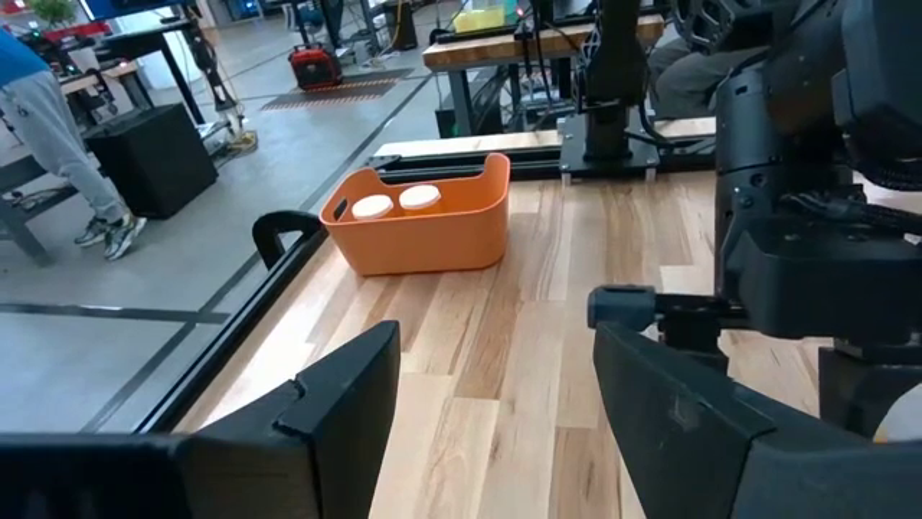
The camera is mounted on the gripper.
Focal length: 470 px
1. Along the direction of approach, how far does the orange bin at pixel (453,240) lie ahead of the tips?
a. 506 millimetres b. 353 millimetres
b
2. Distance between end-effector fingertips and the white cap at pixel (421,195)?
a. 236 millimetres b. 437 millimetres
b
3. quick check: the orange bin at pixel (453,240) left or right of the tool tip
a. right b. left
b
